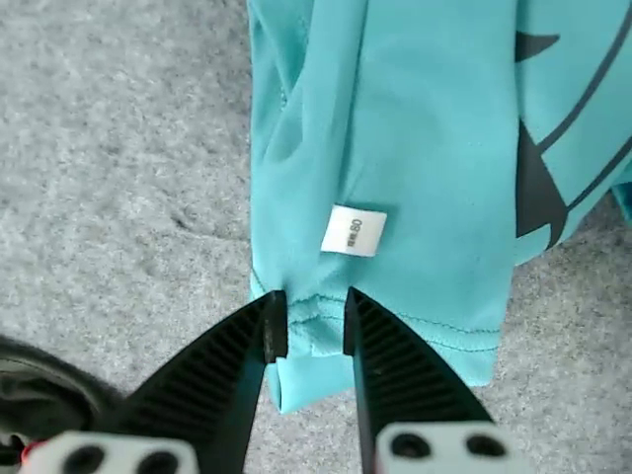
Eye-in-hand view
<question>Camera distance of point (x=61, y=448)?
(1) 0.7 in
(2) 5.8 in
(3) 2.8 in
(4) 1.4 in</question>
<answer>3</answer>
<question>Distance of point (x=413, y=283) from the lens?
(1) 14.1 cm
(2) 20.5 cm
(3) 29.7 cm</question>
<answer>1</answer>
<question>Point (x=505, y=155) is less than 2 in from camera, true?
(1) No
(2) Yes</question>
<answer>1</answer>
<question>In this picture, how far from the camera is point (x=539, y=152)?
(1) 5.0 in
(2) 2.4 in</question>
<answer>1</answer>
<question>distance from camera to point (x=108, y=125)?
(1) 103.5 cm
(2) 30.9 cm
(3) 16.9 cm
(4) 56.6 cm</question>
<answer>3</answer>
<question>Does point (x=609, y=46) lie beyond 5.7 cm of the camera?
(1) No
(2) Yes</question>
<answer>2</answer>
